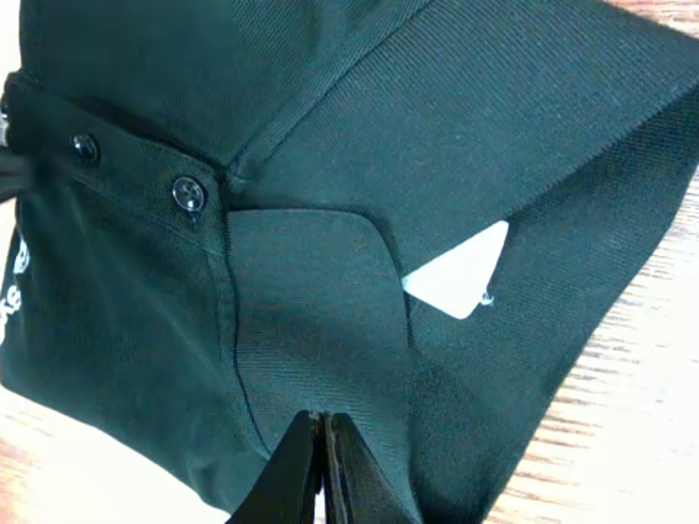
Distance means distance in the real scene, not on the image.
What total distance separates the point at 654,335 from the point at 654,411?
0.028 metres

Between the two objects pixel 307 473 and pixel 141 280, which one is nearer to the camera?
pixel 307 473

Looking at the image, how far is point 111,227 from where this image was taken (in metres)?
0.199

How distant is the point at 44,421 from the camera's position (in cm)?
27.5

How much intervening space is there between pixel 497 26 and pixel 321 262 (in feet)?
0.313

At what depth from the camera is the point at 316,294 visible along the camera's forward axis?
180mm

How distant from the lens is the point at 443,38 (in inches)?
5.76

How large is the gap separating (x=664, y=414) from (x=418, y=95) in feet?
0.452

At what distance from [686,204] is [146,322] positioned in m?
0.210

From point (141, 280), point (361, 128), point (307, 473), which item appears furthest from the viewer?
point (141, 280)

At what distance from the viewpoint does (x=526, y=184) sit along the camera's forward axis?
0.151 m

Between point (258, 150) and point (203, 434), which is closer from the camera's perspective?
point (258, 150)

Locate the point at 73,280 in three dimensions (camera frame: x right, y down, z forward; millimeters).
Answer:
(-131, 9, 215)

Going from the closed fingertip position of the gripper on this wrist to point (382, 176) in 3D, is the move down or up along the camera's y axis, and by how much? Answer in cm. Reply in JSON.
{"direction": "up", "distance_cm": 6.4}

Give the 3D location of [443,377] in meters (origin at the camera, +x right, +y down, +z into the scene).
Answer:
(0.035, 0.043, 0.178)

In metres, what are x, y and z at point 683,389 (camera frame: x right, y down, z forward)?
(0.112, 0.043, 0.165)

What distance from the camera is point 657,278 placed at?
0.160 metres

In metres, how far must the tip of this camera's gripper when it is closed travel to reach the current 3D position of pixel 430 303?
0.089

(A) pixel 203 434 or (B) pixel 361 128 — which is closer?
(B) pixel 361 128

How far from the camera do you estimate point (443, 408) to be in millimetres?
180

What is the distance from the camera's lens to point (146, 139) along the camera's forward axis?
7.12 inches

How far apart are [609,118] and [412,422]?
12.2cm

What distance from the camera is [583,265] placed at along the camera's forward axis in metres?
0.158

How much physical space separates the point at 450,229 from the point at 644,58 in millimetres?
71

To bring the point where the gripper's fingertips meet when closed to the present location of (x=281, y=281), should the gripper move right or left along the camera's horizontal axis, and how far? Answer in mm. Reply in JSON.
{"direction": "left", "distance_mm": 21}

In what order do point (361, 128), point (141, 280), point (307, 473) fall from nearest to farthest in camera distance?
point (307, 473), point (361, 128), point (141, 280)

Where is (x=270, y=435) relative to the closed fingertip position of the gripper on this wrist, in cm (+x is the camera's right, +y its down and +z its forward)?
(-2.8, 3.8, 10.1)
